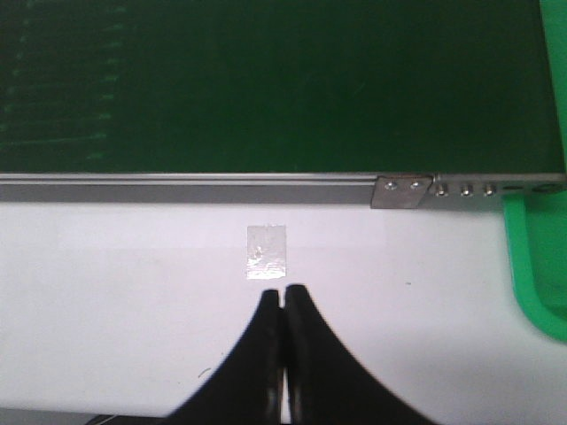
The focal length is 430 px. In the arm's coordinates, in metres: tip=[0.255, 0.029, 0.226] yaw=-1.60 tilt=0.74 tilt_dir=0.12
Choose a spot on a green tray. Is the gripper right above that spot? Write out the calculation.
Green tray: pixel (536, 217)
Going straight down, the gripper lands at: (328, 351)
Error right in the picture ≈ 0.155 m
Error up in the picture ≈ 0.086 m
Picture right, in the arm's axes = (cos(yaw), sin(yaw)) = (cos(-1.60), sin(-1.60)) = (-0.029, -1.000)
Picture up, in the arm's axes = (-sin(yaw), cos(yaw)) = (1.000, -0.029)
Move = error right × picture right + error up × picture up = 0.155 × (-0.029, -1.000) + 0.086 × (1.000, -0.029) = (0.082, -0.157) m
Goal = tip + move = (0.255, 0.029) + (0.082, -0.157) = (0.337, -0.128) m
Distance to move = √(0.082² + (-0.157)²) = 0.177 m
Lined up (within 0.02 m)? 0.177 ≥ 0.02, so no
